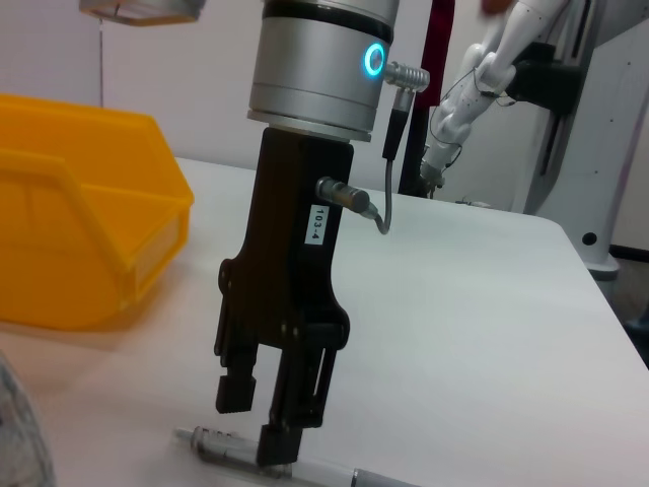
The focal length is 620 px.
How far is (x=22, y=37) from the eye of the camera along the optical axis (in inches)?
30.48

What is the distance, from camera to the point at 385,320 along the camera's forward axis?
47.3 cm

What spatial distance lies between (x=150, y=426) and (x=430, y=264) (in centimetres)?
32.6

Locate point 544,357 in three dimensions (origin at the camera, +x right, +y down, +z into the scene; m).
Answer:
(0.164, 0.081, 0.452)

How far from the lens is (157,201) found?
486 mm

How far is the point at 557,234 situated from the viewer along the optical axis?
0.705m

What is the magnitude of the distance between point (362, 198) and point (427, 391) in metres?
0.194

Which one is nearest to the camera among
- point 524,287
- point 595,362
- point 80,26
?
point 595,362

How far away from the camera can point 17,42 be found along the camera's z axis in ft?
2.550

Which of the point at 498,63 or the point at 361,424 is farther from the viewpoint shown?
the point at 498,63

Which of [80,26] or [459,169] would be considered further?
[459,169]

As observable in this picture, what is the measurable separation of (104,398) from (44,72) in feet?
1.910

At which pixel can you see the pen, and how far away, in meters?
(228,445), 0.326 meters

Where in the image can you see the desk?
[487,336]

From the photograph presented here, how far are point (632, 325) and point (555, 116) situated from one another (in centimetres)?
75.6

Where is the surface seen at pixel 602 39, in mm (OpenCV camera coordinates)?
(816, -594, 1787)

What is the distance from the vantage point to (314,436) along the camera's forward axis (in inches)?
13.47

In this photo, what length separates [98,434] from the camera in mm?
324

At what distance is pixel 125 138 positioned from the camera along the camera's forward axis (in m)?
0.474
